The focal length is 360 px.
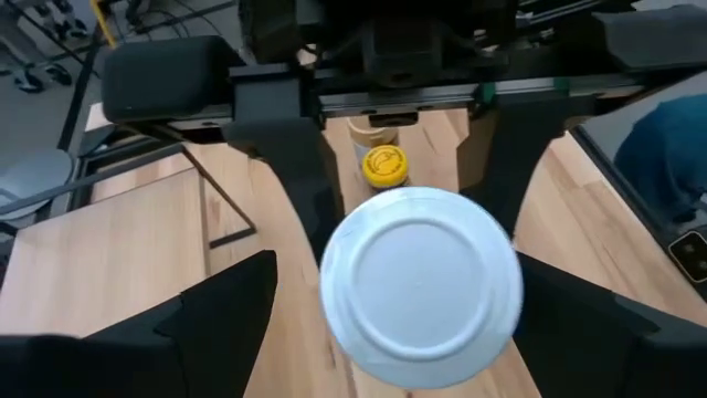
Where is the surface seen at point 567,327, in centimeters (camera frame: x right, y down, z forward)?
(4.4, 2.6, 7.5)

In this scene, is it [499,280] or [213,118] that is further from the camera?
[213,118]

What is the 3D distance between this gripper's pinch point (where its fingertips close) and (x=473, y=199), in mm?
41

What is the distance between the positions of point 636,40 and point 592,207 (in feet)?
1.30

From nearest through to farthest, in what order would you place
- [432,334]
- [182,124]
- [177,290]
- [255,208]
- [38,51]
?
[432,334]
[182,124]
[177,290]
[255,208]
[38,51]

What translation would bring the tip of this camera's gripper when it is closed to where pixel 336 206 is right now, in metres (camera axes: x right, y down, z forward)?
(-0.017, -0.018, 0.012)

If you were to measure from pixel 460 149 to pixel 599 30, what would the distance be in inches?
2.49

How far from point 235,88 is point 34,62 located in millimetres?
2849

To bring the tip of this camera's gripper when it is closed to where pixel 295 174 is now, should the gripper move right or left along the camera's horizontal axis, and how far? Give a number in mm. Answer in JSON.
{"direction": "left", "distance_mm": 30}

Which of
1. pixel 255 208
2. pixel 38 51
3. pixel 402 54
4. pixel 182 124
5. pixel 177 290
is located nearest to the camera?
pixel 402 54

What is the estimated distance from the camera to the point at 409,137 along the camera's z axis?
535mm

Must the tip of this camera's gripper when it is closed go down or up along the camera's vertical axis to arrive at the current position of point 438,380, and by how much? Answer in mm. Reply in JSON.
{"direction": "down", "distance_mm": 20}

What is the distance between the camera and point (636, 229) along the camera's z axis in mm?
408

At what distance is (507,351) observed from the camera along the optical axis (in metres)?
0.36

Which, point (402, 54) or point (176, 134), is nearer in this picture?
point (402, 54)

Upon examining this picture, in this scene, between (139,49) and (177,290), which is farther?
(177,290)

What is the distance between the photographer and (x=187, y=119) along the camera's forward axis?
0.13 metres

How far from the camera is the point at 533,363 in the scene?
87 mm

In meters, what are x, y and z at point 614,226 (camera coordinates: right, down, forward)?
(0.301, 0.027, 0.414)

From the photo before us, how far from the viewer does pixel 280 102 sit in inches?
4.34

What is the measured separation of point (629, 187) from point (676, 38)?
423mm

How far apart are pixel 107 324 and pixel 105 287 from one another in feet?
0.12

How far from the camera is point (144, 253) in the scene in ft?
1.06

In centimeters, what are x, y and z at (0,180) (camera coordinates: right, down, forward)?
(-176.3, -11.0, 175.6)

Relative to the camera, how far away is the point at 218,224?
508mm

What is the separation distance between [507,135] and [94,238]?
1.257 ft

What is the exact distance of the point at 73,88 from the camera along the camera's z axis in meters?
2.11
